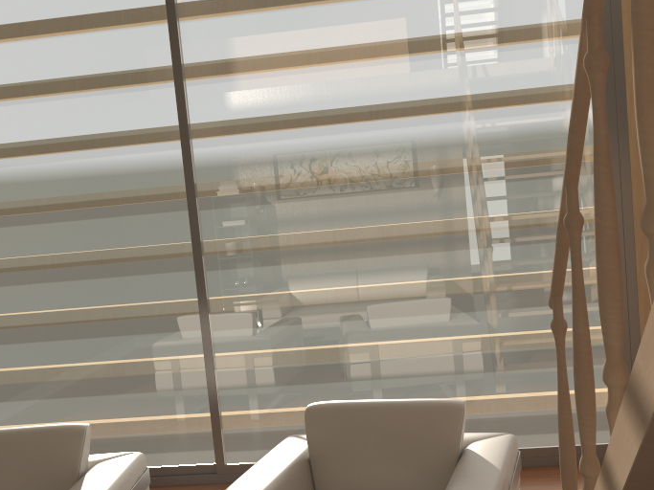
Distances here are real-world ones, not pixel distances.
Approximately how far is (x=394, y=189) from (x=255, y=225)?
743 mm

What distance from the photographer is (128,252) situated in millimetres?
4547

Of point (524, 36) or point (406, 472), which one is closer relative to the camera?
point (406, 472)

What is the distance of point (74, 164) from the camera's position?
455cm

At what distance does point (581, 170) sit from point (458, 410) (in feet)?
5.93

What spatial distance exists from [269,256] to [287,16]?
122 cm

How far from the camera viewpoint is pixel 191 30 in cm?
440

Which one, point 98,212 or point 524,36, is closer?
point 524,36

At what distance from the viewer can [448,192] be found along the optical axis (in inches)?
169

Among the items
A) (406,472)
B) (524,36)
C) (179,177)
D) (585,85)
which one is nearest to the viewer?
(585,85)

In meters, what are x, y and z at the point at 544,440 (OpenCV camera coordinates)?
(1.12, 1.01, 4.31)

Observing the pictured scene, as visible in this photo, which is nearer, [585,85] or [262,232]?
[585,85]

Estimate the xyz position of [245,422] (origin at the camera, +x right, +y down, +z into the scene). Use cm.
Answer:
(-43, 95, 450)

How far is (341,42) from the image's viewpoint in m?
4.31

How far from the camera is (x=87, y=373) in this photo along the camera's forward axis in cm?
462

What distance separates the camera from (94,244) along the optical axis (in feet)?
15.0

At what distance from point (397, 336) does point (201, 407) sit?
1132mm

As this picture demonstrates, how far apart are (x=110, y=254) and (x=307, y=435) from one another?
1996 mm

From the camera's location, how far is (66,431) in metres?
3.06

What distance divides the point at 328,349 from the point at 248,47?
1.60m

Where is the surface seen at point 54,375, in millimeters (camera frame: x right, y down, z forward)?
(-1494, 717, 4647)

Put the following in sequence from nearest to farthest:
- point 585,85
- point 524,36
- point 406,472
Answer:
point 585,85 < point 406,472 < point 524,36

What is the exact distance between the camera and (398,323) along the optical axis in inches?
172
